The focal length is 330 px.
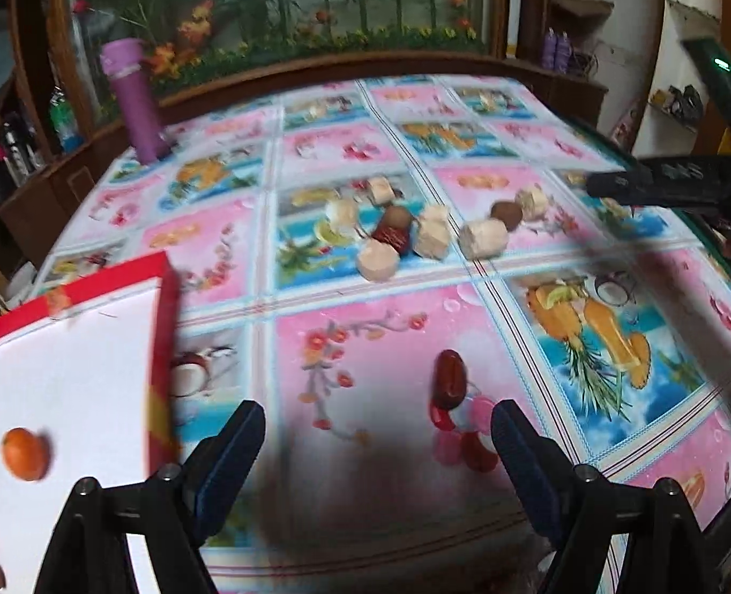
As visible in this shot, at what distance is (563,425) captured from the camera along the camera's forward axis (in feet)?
0.436

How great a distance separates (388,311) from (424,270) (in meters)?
0.041

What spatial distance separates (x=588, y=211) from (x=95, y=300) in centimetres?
43.7

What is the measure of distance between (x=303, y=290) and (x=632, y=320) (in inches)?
8.80

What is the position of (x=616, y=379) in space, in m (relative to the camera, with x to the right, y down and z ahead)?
(0.145, 0.045, 0.145)

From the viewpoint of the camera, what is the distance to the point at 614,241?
225 mm

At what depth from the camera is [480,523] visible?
0.354 feet

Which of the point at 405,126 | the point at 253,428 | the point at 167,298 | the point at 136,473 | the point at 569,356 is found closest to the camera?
the point at 253,428

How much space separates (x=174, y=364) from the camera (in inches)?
6.69

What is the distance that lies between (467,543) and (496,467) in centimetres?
3.7

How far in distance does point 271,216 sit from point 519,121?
0.401 metres

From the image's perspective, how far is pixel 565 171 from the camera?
307 millimetres

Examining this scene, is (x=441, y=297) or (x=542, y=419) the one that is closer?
(x=542, y=419)

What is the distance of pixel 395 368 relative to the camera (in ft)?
0.534

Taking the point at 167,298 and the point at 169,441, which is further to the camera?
the point at 167,298

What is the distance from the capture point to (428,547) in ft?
0.339

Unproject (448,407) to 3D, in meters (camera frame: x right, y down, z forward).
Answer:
(0.038, 0.051, 0.142)

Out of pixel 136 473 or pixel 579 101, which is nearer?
pixel 136 473

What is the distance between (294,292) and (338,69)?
46.98 inches

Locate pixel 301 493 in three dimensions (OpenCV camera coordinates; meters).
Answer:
(-0.029, 0.085, 0.123)

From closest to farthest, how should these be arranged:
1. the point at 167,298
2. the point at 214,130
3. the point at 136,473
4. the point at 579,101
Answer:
1. the point at 136,473
2. the point at 167,298
3. the point at 214,130
4. the point at 579,101

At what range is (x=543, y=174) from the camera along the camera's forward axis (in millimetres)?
297

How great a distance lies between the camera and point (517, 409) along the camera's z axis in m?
0.096
